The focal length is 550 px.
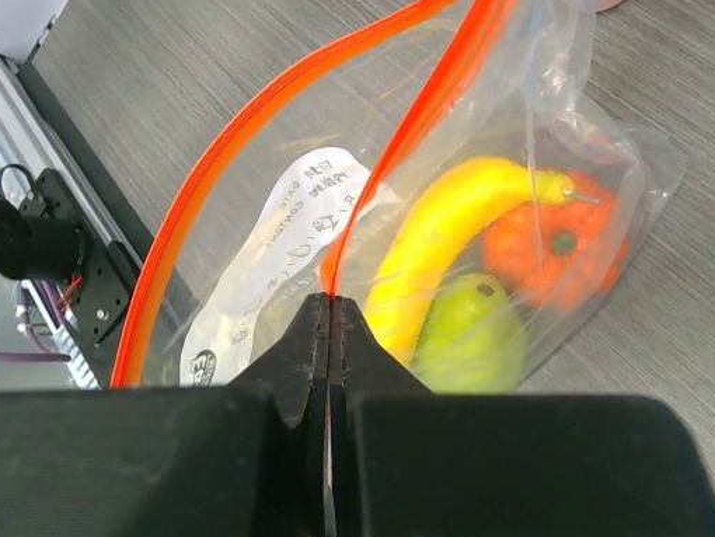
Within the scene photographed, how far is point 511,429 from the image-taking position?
0.034m

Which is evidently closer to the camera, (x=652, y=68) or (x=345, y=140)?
(x=652, y=68)

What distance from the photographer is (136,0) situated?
1.763 ft

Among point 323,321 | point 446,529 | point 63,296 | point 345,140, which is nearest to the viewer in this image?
point 446,529

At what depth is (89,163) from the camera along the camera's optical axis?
56.0 centimetres

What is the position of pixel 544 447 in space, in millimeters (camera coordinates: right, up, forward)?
(11, -11, 34)

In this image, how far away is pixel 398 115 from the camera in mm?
403

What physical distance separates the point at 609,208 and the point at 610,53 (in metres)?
0.104

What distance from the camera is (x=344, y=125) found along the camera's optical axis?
0.424 metres

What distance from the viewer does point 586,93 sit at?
0.345m

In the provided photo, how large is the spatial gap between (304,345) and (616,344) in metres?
0.284

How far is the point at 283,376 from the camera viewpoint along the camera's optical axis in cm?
8.9

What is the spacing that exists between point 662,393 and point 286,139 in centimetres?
31.9

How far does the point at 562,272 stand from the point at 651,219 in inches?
2.63

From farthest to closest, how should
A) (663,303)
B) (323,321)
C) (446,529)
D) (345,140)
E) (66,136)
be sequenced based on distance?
(66,136)
(345,140)
(663,303)
(323,321)
(446,529)

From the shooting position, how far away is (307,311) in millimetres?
127

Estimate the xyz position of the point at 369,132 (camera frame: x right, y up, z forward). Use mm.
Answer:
(9, 104, 414)

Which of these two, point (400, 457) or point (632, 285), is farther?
point (632, 285)

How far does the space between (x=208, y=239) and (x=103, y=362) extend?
0.546ft

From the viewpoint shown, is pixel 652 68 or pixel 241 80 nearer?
pixel 652 68

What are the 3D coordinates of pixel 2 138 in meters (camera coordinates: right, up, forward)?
(-0.419, 0.153, 0.623)

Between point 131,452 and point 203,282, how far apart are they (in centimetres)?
46.2

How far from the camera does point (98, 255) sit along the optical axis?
0.526m
